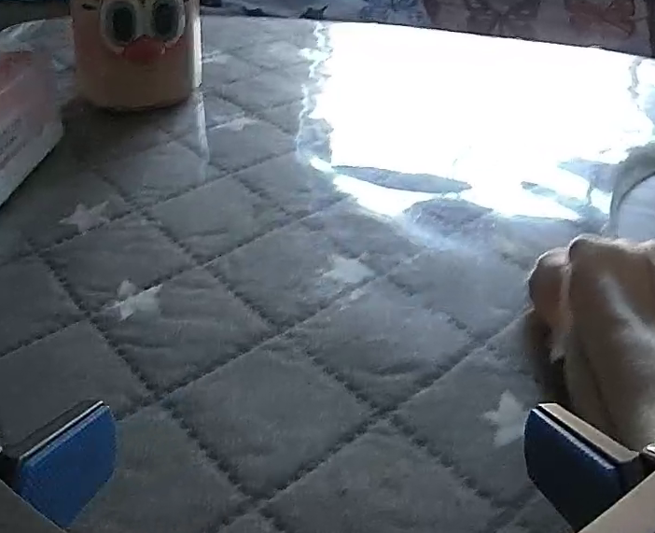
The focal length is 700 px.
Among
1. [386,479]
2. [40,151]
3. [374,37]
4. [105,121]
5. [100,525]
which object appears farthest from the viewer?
[374,37]

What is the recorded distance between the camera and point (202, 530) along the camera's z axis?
0.620 ft

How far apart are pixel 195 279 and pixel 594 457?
7.90 inches

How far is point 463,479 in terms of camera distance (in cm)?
20.9

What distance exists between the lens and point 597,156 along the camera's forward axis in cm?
40.7

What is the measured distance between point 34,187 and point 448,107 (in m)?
0.269

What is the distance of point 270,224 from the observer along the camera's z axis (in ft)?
1.057

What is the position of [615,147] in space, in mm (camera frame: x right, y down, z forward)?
(187, -76, 419)

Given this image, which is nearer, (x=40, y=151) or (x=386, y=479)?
(x=386, y=479)

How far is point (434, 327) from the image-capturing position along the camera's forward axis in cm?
26.9

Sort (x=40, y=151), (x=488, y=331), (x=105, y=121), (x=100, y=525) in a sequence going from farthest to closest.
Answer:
(x=105, y=121)
(x=40, y=151)
(x=488, y=331)
(x=100, y=525)

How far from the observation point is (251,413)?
228 millimetres

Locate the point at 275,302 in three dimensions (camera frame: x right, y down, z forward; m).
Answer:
(-0.021, 0.015, 0.277)

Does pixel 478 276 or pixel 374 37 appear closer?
pixel 478 276

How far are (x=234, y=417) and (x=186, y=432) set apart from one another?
0.017 metres

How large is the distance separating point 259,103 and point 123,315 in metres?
0.218

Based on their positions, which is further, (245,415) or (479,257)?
(479,257)

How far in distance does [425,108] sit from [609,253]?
0.758 ft

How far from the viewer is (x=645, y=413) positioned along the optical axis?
0.665ft

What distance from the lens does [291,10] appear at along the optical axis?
154.8 centimetres

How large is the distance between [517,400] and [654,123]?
321mm

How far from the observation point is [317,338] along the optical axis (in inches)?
10.23

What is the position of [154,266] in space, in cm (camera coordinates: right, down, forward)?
(-7.4, 0.0, 29.1)
